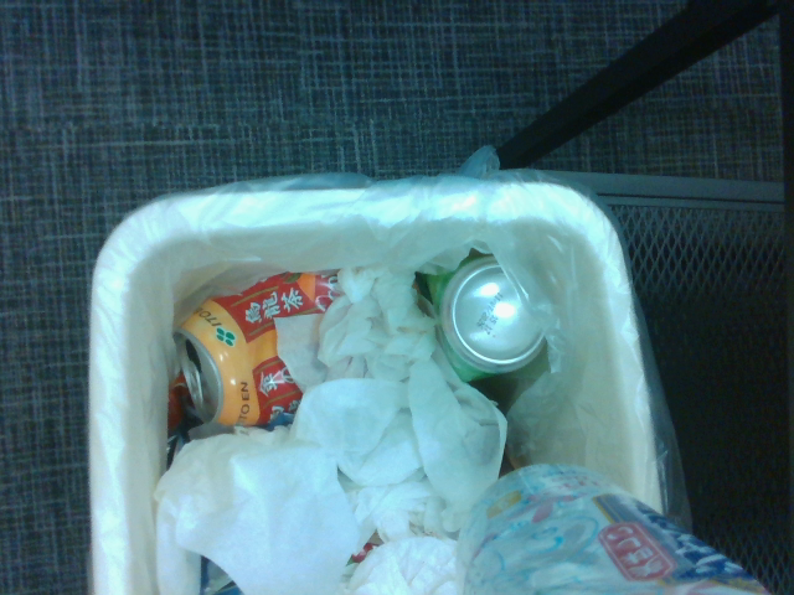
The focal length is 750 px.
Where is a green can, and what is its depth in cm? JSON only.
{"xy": [490, 325], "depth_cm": 39.6}
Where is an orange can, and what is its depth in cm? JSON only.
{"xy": [237, 353], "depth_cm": 42.6}
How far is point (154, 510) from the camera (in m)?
0.360
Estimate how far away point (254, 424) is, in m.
0.433
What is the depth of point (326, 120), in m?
0.763
